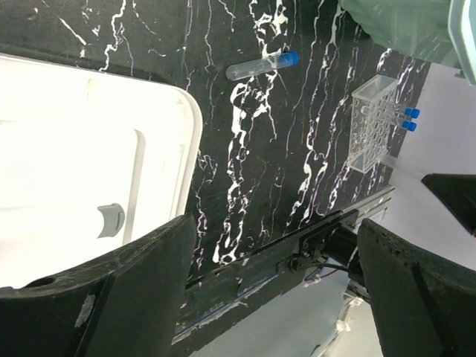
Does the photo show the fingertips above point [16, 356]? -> Yes.
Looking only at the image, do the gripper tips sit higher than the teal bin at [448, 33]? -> No.
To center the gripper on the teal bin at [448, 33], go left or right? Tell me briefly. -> Right, no doubt.
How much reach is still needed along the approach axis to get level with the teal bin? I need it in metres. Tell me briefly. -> 0.170 m along the approach axis.
